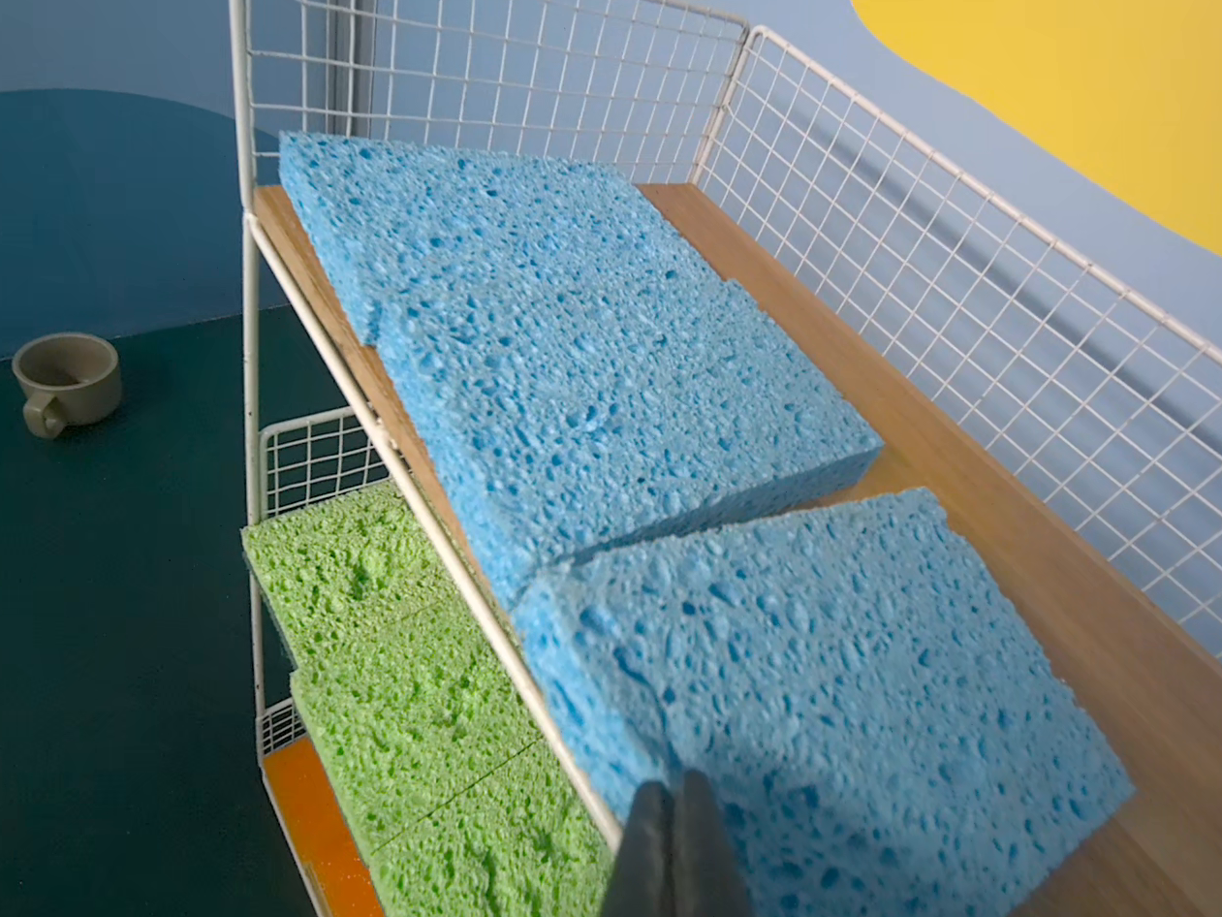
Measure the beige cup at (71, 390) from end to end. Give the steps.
True size ≈ 8.3 cm
Edges: (59, 334), (79, 425)
Size in pixels = sqrt((79 - 59)^2 + (425 - 334)^2) = 93 px
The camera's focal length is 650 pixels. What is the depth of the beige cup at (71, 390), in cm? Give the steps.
Distance = focal length * true size / size in pixels = 650 * 8.3 / 93 = 58.0 cm
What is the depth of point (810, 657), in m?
0.120
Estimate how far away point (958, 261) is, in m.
0.346
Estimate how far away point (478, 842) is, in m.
0.230
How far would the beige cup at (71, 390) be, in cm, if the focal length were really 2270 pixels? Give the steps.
Distance = focal length * true size / size in pixels = 2270 * 8.3 / 93 = 202.6 cm
